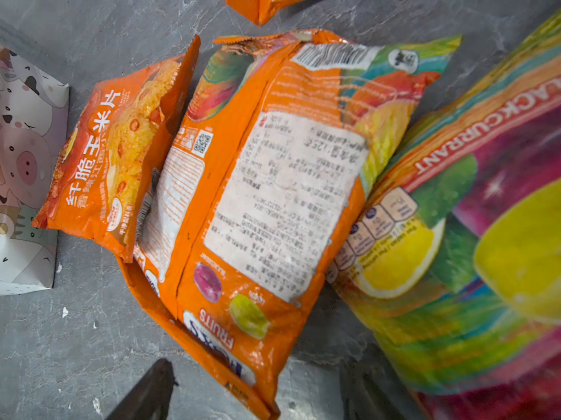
**Scanning upward from the bottom edge of the image, which of the multicoloured packet located at column 472, row 267 or the orange chip packet located at column 112, row 156 do you hit last?**
The orange chip packet.

**Which way should the camera pan to bring the orange chip packet located at column 112, row 156 to the middle of the frame: right or left?**
Left.

**Turn the picture upside down. Is the multicoloured packet located at column 472, row 267 now to the left or right of the orange chip packet located at column 112, row 156?**
Left.

